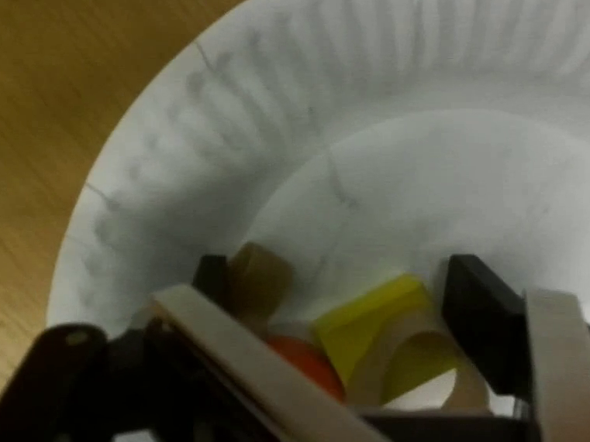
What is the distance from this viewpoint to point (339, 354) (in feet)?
0.53

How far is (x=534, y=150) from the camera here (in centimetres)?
16.9

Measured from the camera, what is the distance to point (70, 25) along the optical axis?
0.496 feet

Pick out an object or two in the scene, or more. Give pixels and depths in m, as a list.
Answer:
- yellow block (354, 321): 0.164 m
- small brown block (260, 279): 0.161 m
- white paper plate (277, 50): 0.150 m

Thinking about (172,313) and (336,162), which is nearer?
(172,313)

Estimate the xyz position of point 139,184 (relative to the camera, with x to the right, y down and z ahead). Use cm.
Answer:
(-4.3, -1.0, 15.2)

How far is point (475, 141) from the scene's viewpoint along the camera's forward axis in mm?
166

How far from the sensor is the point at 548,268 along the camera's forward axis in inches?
6.91

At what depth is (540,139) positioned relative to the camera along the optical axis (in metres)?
0.17

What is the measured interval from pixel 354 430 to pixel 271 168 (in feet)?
0.29

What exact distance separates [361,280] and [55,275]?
0.284 ft

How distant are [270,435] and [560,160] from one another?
0.420ft

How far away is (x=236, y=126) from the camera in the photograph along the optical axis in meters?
0.15

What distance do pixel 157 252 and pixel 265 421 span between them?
8.4 cm

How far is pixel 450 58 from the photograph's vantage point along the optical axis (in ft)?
0.52

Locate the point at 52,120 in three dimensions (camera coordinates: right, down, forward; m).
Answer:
(-0.069, -0.029, 0.154)

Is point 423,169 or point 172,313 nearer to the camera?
point 172,313

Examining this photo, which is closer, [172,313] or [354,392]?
[172,313]
